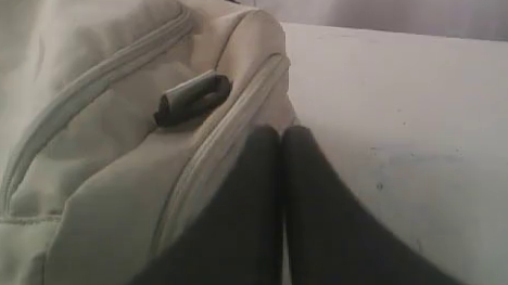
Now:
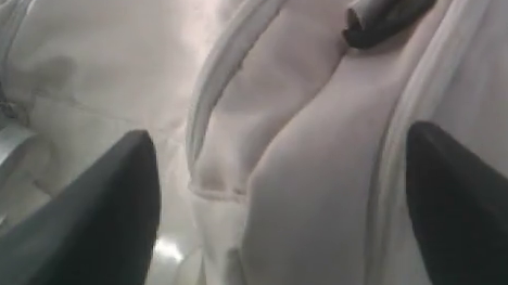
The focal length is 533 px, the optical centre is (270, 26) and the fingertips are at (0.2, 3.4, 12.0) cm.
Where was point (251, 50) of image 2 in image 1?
[76, 116]
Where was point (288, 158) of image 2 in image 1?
[102, 188]
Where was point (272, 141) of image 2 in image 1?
[88, 179]
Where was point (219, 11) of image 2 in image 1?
[53, 82]
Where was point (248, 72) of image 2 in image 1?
[72, 130]
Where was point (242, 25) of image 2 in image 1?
[74, 94]
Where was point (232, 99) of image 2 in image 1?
[55, 149]
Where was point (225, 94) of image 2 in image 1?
[49, 145]
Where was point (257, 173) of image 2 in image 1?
[75, 197]
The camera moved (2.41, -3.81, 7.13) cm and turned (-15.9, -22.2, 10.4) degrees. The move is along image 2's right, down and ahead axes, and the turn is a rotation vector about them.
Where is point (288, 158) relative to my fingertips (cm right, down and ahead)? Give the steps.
Same point in image 1: (102, 188)
Lens distortion: small
Corrected for the turn = (102, 188) rotated by (15.9, 22.2, -10.4) degrees = (333, 39)
Parallax in y = 39 - 158 = -119 px
Pixels from centre = 39 - 26 = 13 px
Depth = (focal length * move down - pixels from centre * move ahead) / parallax = (533 * (-3.81) - 13 * 7.13) / (-119) = (-2030.73 - 92.69) / (-119) = -2123.42 / (-119) = 17.8 cm
Right of the camera = (x - centre x) * depth / focal length = (288 - 270) * 17.8 / 533 = 0.6 cm
Down from the camera = (y - centre y) * depth / focal length = (158 - 26) * 17.8 / 533 = 4.4 cm
Offset = (right, down, depth) - fingertips = (0.6, 4.4, 17.8) - (0.2, 3.4, 12.0) = (0.4, 1.0, 5.8) cm
Is that point where the fingertips would close? no
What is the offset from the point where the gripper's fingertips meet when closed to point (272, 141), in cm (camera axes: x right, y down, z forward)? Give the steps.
Same point in image 1: (88, 179)
Lens distortion: small
Corrected for the turn = (88, 179) rotated by (15.9, 22.2, -10.4) degrees = (319, 32)
Parallax in y = 32 - 141 = -109 px
Pixels from centre = 32 - 26 = 6 px
Depth = (focal length * move down - pixels from centre * move ahead) / parallax = (533 * (-3.81) - 6 * 7.13) / (-109) = (-2030.73 - 42.78) / (-109) = -2073.51 / (-109) = 19.0 cm
Right of the camera = (x - centre x) * depth / focal length = (272 - 270) * 19.0 / 533 = 0.1 cm
Down from the camera = (y - centre y) * depth / focal length = (141 - 26) * 19.0 / 533 = 4.1 cm
Offset = (right, down, depth) - fingertips = (0.1, 4.1, 19.0) - (0.2, 3.4, 12.0) = (-0.1, 0.7, 7.0) cm
Is that point where the fingertips would close? no
